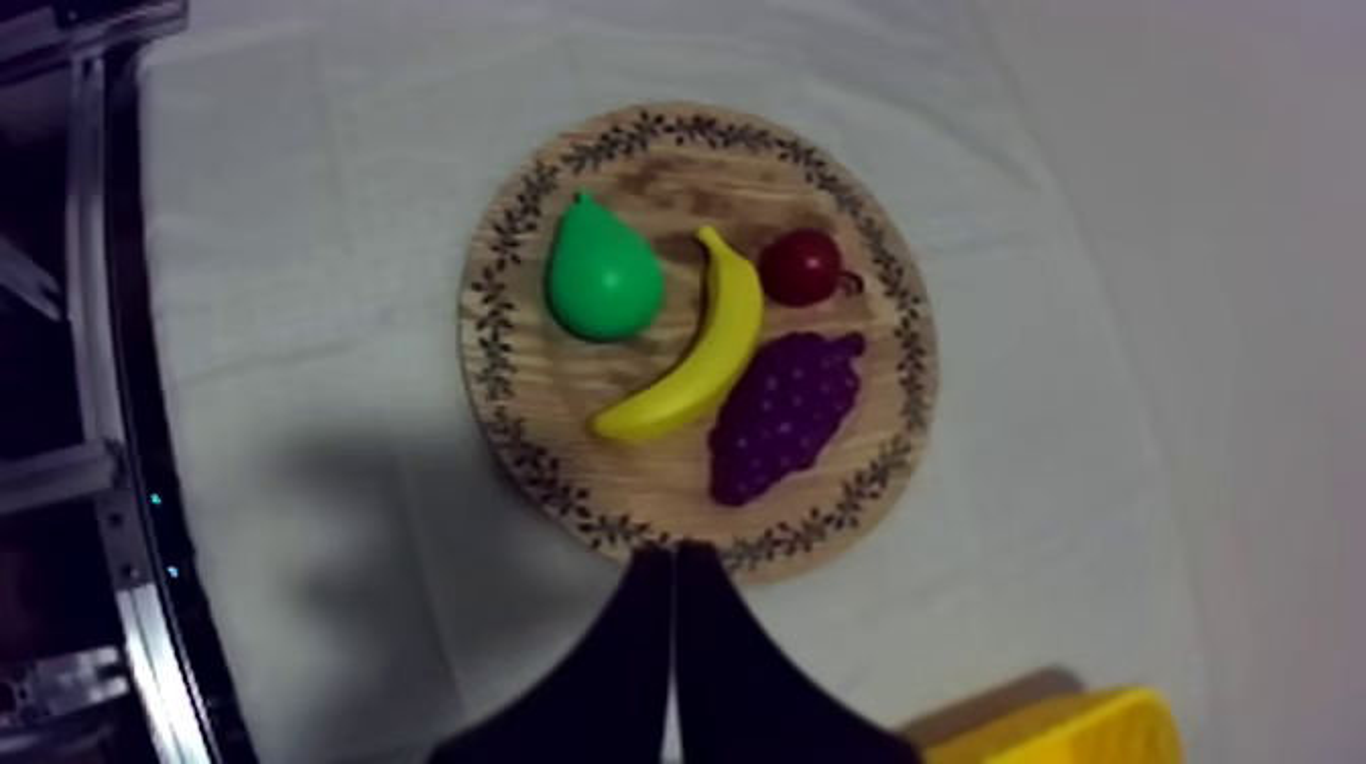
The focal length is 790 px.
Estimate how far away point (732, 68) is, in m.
0.528
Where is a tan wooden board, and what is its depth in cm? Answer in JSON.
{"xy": [533, 407], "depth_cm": 42.4}
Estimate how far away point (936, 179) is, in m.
0.568
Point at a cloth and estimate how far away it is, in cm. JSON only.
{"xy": [305, 246], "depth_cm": 40.4}
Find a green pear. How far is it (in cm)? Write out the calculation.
Pixel: (602, 275)
Opposite edges: (554, 243), (653, 321)
Span in pixels = sqrt((653 - 554)^2 + (321 - 243)^2) = 126 px
Physical span ≈ 7.0 cm
Depth = focal length * physical span / span in pixels = 790 * 7.0 / 126 = 43.9 cm
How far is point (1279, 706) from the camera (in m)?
0.516
